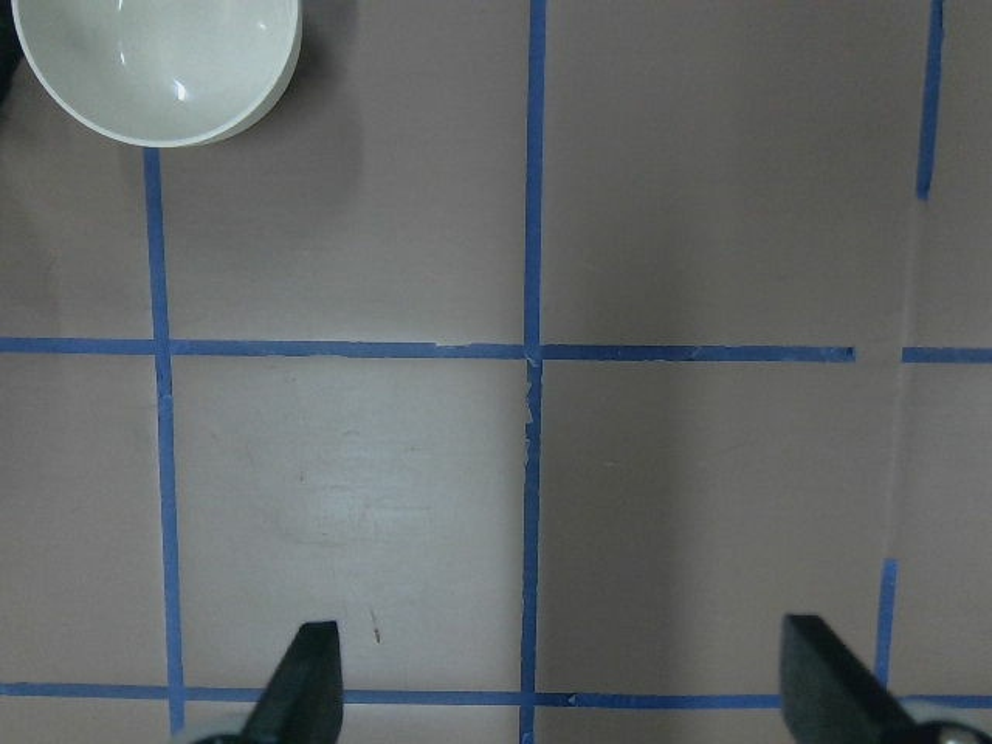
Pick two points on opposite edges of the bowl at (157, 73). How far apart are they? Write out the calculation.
Physical size ≈ 13.4 cm
Opposite edges: (36, 73), (292, 73)
Apparent size = 292 − 36 = 256 px
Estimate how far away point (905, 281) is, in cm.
45.3
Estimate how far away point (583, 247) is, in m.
0.45
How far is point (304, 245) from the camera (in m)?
0.45
